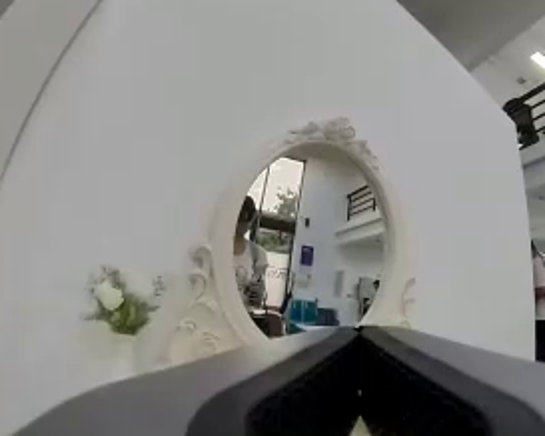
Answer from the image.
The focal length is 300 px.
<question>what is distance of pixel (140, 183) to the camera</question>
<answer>760 millimetres.</answer>
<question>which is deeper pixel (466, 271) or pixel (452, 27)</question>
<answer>Pixel (452, 27).</answer>
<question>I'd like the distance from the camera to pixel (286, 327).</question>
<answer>785 millimetres.</answer>
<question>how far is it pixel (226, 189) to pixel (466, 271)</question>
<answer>848 millimetres.</answer>
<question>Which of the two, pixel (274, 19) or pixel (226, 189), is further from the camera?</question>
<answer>Pixel (274, 19).</answer>
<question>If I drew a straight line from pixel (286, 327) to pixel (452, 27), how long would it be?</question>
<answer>5687 millimetres.</answer>
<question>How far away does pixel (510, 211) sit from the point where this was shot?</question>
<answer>1061 millimetres.</answer>
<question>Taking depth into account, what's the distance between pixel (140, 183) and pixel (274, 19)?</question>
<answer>715 millimetres.</answer>
